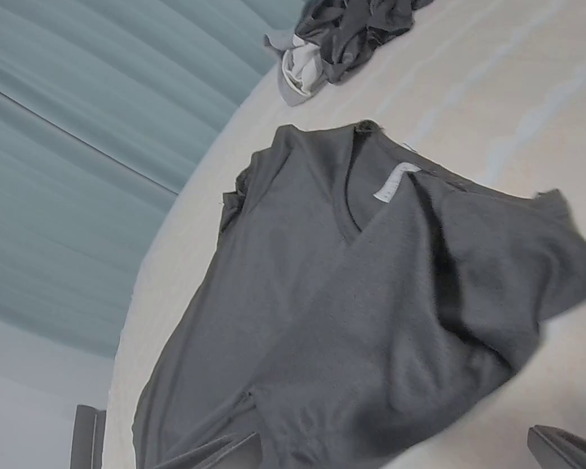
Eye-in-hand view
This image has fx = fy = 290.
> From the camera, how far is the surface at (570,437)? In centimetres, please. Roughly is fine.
~4 cm
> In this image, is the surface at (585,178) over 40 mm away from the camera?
Yes
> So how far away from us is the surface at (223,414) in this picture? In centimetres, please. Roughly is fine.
~23 cm
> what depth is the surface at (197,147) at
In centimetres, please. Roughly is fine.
~159 cm
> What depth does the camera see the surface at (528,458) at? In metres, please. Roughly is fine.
~0.06 m
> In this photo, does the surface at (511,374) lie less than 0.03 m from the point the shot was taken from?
No
